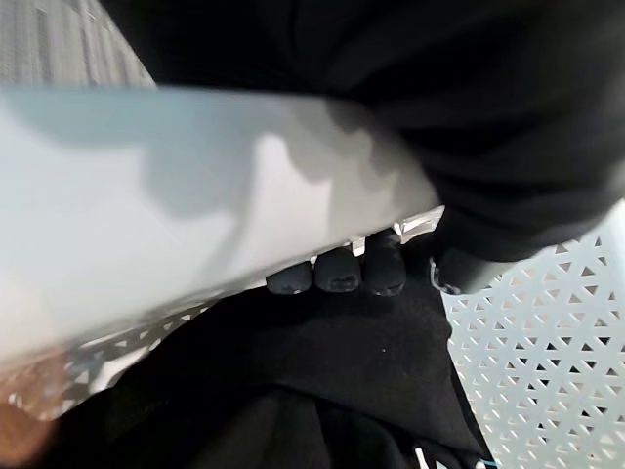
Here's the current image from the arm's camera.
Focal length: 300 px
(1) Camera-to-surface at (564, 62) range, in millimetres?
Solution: ~42 millimeters
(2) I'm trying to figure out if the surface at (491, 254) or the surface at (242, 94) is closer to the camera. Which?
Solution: The surface at (242, 94)
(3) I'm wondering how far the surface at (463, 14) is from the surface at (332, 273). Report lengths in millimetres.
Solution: ~80 millimeters
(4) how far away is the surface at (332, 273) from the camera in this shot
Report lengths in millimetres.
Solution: ~109 millimeters
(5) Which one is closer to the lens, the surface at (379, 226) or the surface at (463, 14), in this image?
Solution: The surface at (463, 14)
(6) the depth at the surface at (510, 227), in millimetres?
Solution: ~70 millimeters
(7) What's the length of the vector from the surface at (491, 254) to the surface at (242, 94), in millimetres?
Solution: ~72 millimeters
